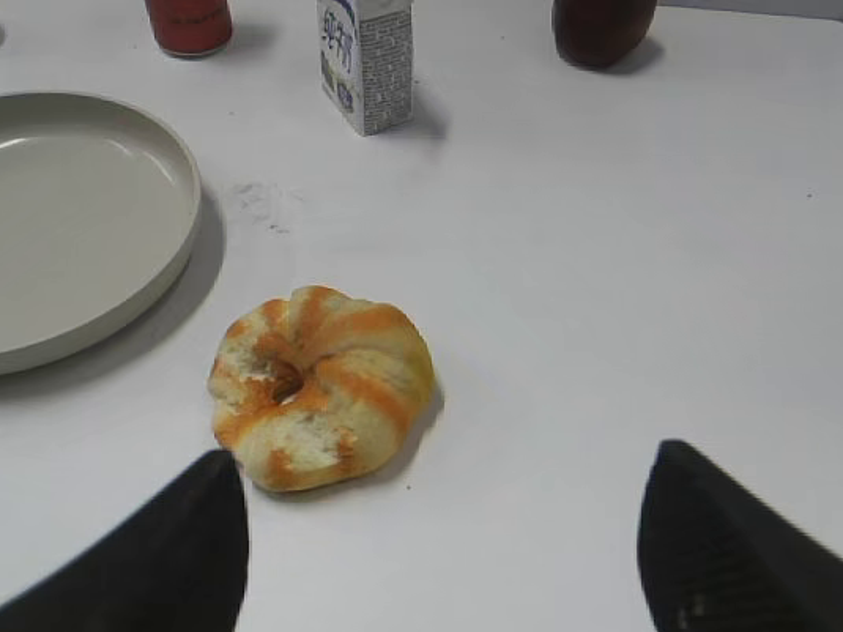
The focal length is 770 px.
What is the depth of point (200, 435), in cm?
36.5
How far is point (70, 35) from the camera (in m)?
0.564
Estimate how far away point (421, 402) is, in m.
0.357
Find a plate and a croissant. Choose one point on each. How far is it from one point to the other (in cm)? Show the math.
Plate: at (156, 156), depth ~ 47.1 cm
Croissant: at (323, 388), depth ~ 33.6 cm
Difference in the image plane ~ 18.2 cm
Depth difference = 47.1 - 33.6 = 13.5 cm
Total distance = sqrt(difference in the image plane**2 + depth difference**2) = sqrt(18.2**2 + 13.5**2) = 22.7 cm
